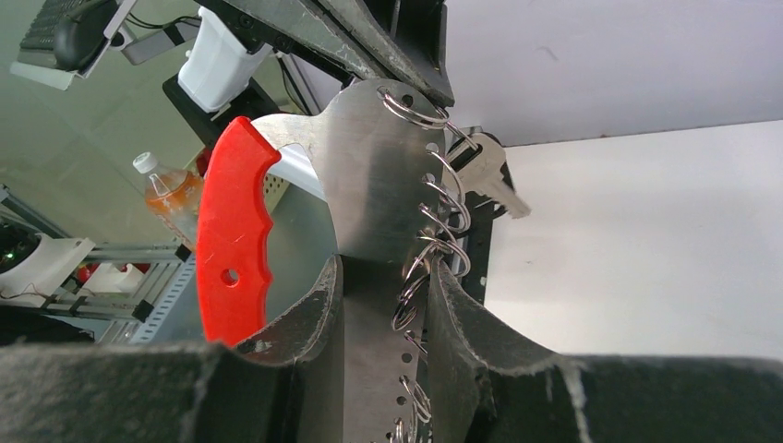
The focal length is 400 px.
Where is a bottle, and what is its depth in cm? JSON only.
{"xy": [174, 185], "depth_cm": 59.0}
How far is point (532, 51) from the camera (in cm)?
59.0
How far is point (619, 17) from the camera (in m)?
0.529
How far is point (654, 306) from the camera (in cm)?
41.0
